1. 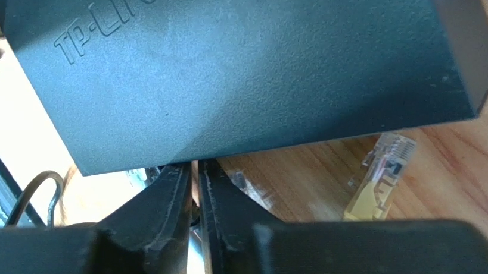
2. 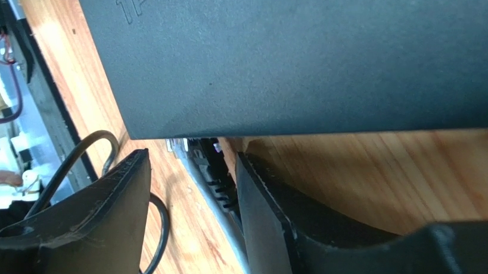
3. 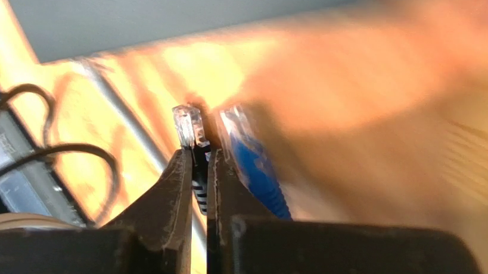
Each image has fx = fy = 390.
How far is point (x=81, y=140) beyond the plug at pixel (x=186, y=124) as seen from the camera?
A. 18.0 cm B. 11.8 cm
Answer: B.
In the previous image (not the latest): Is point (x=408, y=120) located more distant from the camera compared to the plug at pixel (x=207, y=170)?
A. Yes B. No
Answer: B.
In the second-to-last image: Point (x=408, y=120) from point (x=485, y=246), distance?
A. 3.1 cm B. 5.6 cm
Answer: A.
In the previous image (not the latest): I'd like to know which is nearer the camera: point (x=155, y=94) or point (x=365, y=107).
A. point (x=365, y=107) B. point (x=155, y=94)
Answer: A.
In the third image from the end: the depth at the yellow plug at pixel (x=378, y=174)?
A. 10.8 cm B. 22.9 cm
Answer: A.
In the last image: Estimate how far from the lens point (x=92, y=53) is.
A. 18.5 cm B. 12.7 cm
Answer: B.
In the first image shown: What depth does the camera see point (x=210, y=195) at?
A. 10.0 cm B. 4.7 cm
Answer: A.
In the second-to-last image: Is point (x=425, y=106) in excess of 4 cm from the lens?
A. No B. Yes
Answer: B.
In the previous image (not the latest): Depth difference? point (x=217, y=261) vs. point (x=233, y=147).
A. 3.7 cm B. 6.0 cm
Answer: B.
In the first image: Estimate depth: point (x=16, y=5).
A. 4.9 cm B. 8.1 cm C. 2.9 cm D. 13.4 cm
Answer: D.
